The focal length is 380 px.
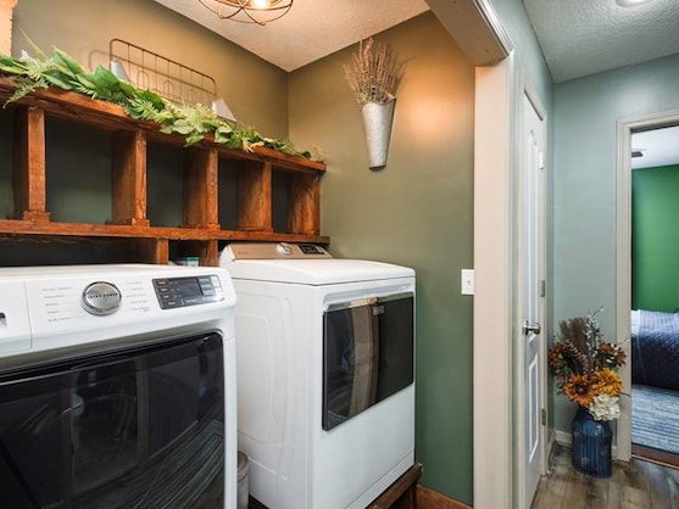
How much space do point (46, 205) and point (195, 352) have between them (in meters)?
1.09

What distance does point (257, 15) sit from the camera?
1.99 metres

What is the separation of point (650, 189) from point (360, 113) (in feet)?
18.1

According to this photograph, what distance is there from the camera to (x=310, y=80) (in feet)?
8.02

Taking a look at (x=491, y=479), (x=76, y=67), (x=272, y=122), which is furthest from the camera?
(x=272, y=122)

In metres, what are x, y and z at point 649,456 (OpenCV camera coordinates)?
(1.96, 1.28, 2.35)

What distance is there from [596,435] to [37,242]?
2967 millimetres

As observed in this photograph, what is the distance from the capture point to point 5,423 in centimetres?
66

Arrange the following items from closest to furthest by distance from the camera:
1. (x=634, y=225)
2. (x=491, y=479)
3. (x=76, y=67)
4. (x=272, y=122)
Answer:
(x=76, y=67), (x=491, y=479), (x=272, y=122), (x=634, y=225)

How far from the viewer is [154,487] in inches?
33.6

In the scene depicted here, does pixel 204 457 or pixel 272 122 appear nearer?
pixel 204 457

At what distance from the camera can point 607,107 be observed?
240cm

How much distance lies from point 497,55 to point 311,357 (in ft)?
4.47

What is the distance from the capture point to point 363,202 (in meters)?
2.13

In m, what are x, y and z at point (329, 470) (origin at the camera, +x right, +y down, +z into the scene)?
(-0.03, 0.77, 1.36)

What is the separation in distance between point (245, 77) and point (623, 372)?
2.97 meters

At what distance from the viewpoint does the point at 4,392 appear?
0.65 m

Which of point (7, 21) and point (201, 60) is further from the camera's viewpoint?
point (201, 60)

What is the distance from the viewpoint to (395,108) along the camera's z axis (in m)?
2.01

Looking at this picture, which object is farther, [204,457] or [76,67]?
[76,67]

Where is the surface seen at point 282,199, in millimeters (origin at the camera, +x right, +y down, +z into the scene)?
(-359, -349, 2412)

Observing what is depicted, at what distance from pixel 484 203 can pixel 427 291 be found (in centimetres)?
53

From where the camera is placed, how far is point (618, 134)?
2358 millimetres
